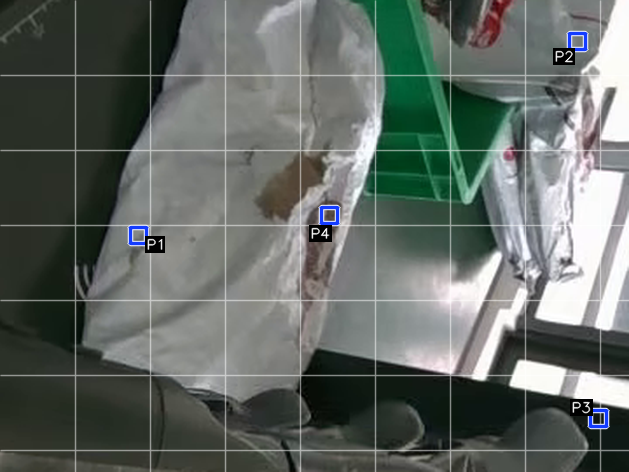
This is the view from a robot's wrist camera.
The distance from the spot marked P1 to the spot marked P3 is 30 centimeters.
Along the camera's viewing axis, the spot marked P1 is 44 centimeters out.
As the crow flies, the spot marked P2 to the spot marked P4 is 37 centimeters.
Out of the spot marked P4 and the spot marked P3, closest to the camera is the spot marked P3.
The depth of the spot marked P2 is 72 centimeters.
